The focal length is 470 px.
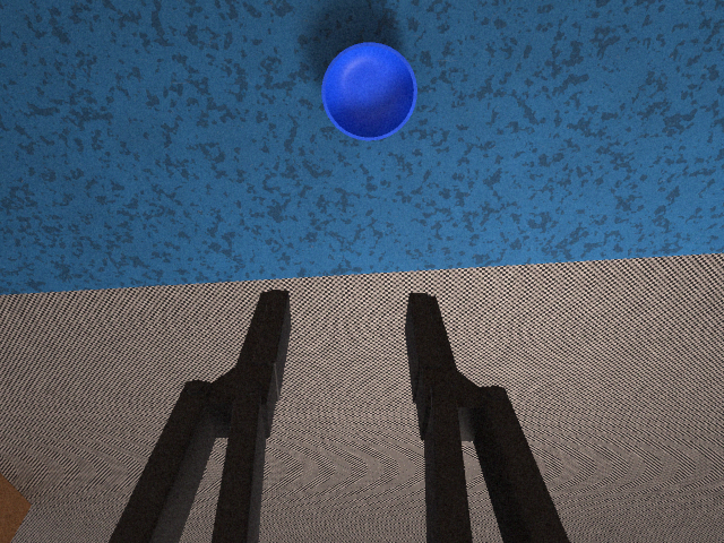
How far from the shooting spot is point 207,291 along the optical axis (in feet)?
4.708

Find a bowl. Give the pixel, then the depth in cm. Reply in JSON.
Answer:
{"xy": [369, 91], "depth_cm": 42.7}

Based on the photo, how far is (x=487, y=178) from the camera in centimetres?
48.1

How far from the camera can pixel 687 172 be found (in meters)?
0.475

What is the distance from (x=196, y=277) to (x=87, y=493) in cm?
215.6

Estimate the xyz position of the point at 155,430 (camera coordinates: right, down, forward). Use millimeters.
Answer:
(-812, 625, 1859)

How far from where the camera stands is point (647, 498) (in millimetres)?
2126

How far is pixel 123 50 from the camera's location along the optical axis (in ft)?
1.354

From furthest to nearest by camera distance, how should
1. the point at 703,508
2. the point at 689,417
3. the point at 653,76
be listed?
the point at 703,508
the point at 689,417
the point at 653,76

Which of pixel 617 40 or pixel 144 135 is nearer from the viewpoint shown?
pixel 617 40

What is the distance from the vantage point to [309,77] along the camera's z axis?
0.425 m

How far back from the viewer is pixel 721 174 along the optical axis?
18.76 inches

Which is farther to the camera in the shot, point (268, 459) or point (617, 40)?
point (268, 459)

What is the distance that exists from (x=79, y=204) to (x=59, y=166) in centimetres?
4.3

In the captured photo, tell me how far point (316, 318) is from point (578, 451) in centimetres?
125.1

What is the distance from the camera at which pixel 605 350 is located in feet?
5.144

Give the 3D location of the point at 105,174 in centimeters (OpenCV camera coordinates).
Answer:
(-26.2, -9.9, 48.3)

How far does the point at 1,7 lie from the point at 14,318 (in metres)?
1.429
